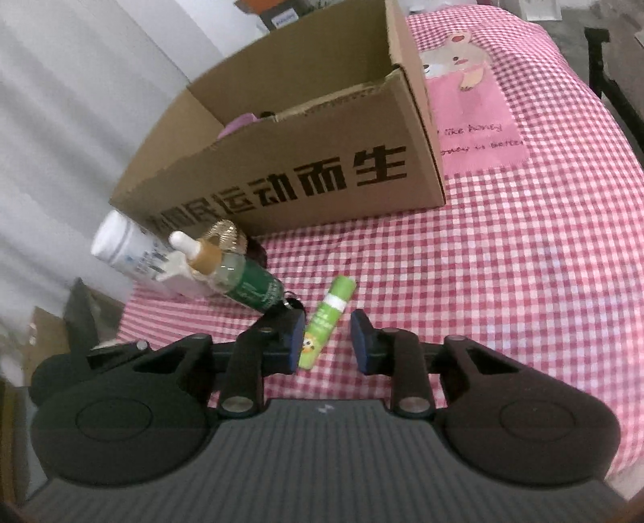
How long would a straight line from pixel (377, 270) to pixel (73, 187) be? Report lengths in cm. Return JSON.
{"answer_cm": 122.9}
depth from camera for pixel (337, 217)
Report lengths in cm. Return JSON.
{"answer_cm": 23.2}
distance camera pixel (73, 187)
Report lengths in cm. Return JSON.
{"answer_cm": 85.6}
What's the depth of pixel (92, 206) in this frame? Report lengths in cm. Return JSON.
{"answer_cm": 93.7}
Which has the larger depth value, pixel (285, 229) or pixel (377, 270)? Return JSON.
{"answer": "pixel (285, 229)"}
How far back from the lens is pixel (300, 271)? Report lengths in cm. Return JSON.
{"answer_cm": 23.4}
